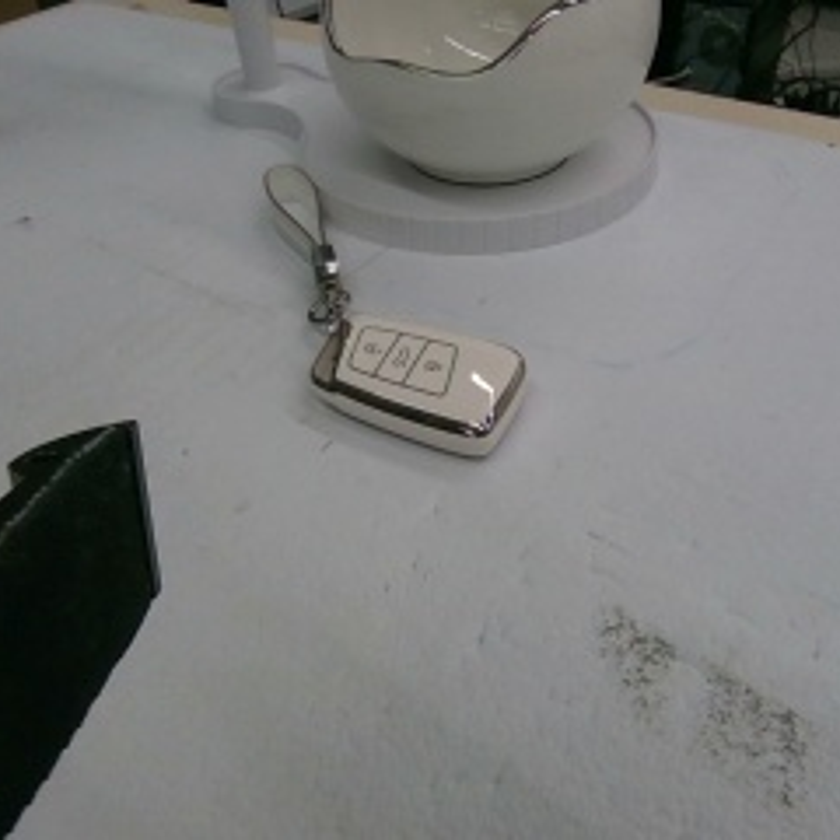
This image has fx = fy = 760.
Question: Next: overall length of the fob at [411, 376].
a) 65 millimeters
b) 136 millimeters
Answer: a

